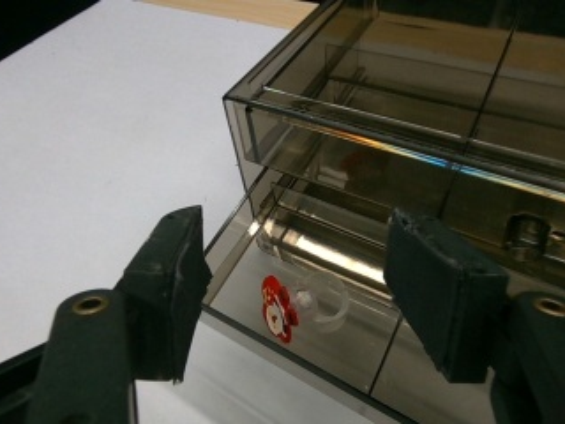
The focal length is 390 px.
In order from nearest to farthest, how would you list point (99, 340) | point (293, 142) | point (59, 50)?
point (99, 340)
point (293, 142)
point (59, 50)

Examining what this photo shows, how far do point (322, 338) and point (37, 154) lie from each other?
259mm

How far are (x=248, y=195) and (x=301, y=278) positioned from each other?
66 mm

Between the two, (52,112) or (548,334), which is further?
(52,112)

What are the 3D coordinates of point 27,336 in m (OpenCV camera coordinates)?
(-0.137, 0.067, 0.197)

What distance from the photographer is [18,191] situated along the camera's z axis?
0.874ft

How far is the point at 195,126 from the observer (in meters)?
0.294

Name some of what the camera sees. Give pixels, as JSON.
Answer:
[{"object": "drawer", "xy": [313, 352]}, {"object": "red charm", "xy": [278, 310]}]

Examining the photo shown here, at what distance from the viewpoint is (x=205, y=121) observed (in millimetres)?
297

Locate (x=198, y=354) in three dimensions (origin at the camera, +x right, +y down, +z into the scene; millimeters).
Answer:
(-41, 69, 185)

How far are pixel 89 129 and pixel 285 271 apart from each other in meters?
0.209

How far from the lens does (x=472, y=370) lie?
7.0 centimetres

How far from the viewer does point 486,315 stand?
7.0 centimetres

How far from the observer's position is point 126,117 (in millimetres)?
310

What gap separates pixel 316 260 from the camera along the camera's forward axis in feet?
0.687

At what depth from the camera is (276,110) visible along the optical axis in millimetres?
133

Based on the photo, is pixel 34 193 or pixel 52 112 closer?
pixel 34 193

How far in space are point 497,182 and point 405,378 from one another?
0.338 feet
